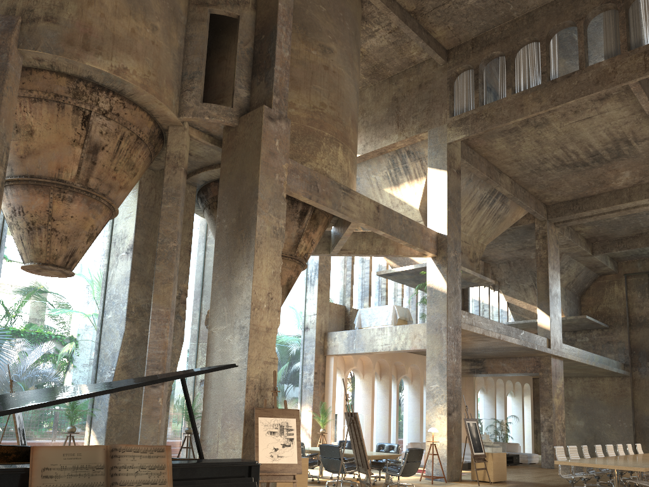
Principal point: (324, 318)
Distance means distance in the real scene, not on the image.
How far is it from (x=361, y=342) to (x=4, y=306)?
127ft

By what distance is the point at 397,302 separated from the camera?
20691 mm

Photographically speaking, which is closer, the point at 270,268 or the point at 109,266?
the point at 270,268

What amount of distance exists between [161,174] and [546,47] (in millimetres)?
9594

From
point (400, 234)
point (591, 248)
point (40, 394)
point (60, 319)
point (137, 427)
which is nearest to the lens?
point (40, 394)

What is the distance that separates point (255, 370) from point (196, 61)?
214 inches

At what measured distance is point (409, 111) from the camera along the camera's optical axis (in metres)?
16.0

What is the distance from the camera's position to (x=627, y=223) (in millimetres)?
21845

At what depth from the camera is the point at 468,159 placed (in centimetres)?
1611

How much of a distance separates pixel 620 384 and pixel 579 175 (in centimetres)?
1270

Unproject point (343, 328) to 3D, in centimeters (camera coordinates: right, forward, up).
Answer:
(61, 1832, -31)

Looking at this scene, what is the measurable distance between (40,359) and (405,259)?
35745mm

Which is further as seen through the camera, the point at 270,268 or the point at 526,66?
the point at 526,66

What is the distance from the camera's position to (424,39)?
14.5 metres

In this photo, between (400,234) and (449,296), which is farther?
(449,296)

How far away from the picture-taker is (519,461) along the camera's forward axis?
20086 millimetres

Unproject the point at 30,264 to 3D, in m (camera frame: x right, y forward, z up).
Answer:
(-4.77, 9.03, 0.89)

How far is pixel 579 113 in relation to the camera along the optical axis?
14.3 meters

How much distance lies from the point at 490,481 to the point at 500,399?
1279cm

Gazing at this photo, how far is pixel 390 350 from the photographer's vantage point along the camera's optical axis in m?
15.6

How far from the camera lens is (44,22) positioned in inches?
312

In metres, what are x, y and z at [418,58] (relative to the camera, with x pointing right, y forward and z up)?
(2.68, 15.84, 7.40)

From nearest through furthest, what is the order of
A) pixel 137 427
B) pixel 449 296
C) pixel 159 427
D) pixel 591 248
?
1. pixel 159 427
2. pixel 137 427
3. pixel 449 296
4. pixel 591 248
